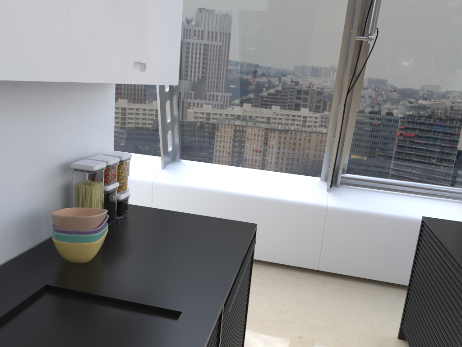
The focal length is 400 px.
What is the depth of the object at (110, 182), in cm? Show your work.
Edge pixels: (109, 151), (109, 225)
Actual size ≈ 34.5 cm
Size in the image = 225 - 151 = 74 px
Depth = focal length * actual size / size in the image = 400 * 34.5 / 74 = 186.5 cm
